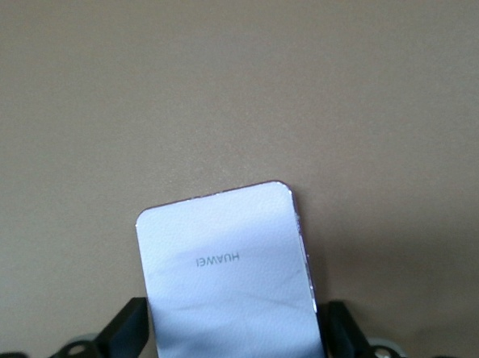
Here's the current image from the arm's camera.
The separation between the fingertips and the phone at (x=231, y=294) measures 3 cm.
